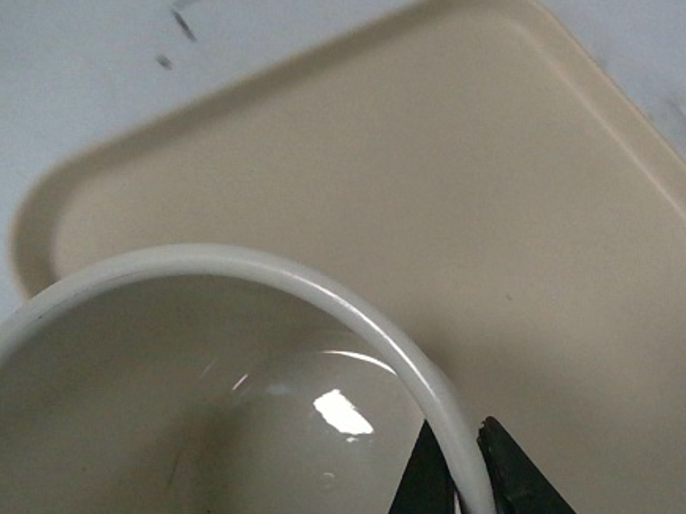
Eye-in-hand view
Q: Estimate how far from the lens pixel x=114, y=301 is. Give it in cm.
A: approx. 9.6 cm
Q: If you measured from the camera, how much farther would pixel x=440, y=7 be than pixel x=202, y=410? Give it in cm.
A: approx. 11.5 cm
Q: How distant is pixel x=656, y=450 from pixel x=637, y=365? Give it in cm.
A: approx. 2.9 cm
